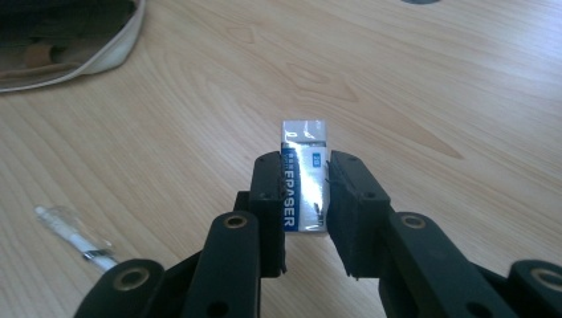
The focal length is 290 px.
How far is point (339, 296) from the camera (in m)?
0.142
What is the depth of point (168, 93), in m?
0.217
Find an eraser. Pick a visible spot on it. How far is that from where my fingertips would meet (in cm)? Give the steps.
Where the fingertips would meet: pixel (303, 175), depth ≈ 11.2 cm
Eraser: pixel (302, 176), depth ≈ 9.2 cm
Forward = object depth − fingertip depth = 9.2 − 11.2 = -2.0 cm
Right of the fingertips ≈ -0.2 cm
Down from the fingertips ≈ -0.1 cm
Straight-line distance = √(forward² + right² + down²) = √((-2.0)² + (-0.2)² + (-0.1)²) = 2.0 cm
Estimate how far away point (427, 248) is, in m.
0.060
